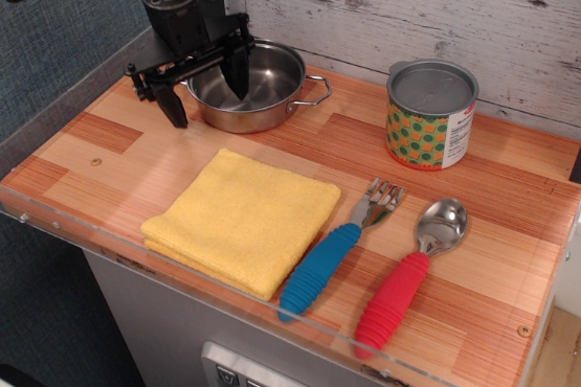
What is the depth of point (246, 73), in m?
0.507
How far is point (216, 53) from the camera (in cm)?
49.2
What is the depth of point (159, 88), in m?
0.470
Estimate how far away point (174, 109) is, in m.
0.490
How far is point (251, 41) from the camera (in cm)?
50.2
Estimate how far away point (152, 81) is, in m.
0.472
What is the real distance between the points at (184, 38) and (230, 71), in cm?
5.9
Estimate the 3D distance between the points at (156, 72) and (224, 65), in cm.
6.3
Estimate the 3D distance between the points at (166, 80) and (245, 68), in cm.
6.3
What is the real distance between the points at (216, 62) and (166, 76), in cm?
4.0
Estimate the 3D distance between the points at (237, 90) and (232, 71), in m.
0.021
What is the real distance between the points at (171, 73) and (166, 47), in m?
0.020
